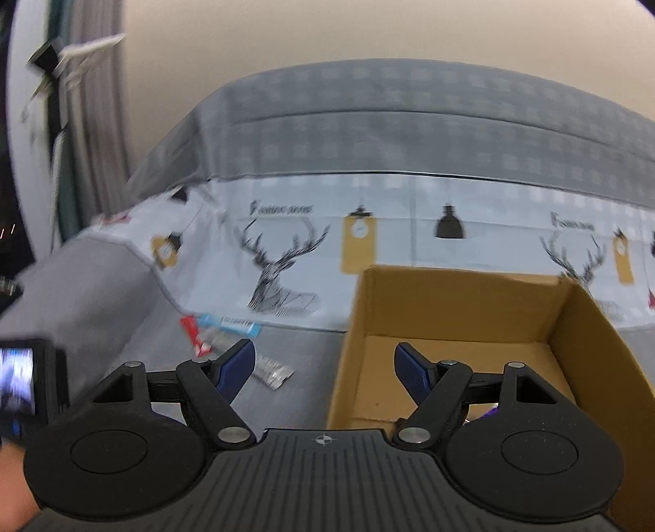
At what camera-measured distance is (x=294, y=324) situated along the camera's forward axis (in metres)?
0.473

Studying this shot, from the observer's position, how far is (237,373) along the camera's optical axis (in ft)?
0.350

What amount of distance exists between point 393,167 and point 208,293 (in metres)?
0.426

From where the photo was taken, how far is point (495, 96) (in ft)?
1.574

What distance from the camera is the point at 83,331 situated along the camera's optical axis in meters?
0.301

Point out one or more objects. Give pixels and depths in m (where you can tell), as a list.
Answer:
- lit screen (19,375)
- deer-print cover (287,254): 0.578 m
- open cardboard box (463,303): 0.348 m

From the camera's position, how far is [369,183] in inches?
22.33

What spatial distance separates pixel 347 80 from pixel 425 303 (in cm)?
47.3

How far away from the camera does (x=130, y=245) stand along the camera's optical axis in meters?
0.417

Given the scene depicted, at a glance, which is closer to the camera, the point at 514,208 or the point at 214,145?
the point at 514,208

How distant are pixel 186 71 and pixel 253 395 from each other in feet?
2.952

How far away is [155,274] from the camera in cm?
44.7

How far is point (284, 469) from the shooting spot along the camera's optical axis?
0.047 meters

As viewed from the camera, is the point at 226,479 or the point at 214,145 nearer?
the point at 226,479

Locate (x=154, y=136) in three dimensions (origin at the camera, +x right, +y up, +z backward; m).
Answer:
(-0.566, 0.455, -0.818)

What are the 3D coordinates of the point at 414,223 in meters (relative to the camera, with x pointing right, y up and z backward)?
(0.163, 0.094, -0.546)

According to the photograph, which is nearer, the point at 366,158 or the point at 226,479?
the point at 226,479

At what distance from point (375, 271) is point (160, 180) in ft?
2.054
